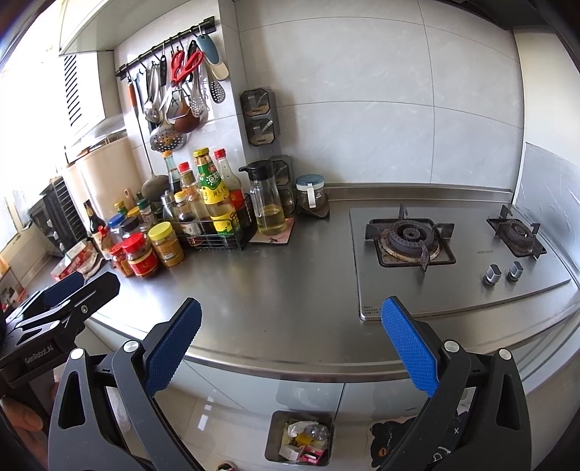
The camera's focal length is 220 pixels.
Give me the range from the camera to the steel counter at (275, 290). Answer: Roughly 44.4 cm.
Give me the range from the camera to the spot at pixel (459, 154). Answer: Roughly 57.2 cm.
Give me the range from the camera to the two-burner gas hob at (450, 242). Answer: Roughly 45.8 cm.
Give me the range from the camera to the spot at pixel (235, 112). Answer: Roughly 52.3 cm.
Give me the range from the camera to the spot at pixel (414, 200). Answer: Roughly 67.6 cm.
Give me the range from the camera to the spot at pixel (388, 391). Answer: Roughly 38.3 cm.
